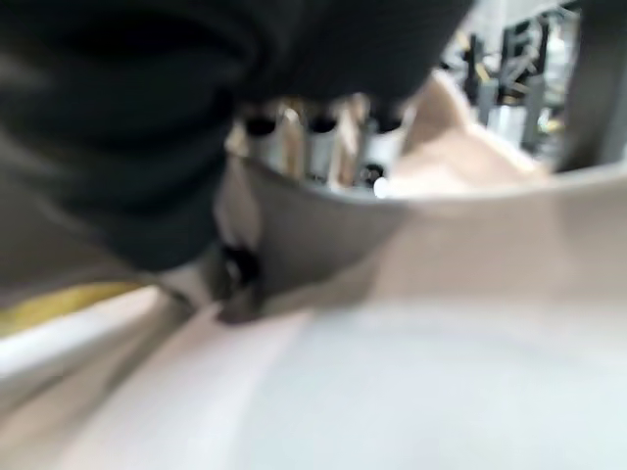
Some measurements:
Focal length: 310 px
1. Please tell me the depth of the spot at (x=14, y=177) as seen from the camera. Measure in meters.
0.057 meters
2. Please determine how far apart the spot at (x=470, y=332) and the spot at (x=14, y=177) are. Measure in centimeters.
11.2 centimeters
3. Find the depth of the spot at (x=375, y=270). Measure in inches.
4.0 inches
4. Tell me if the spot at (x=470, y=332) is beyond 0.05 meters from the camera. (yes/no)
yes
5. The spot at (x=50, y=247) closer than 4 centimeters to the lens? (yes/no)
no
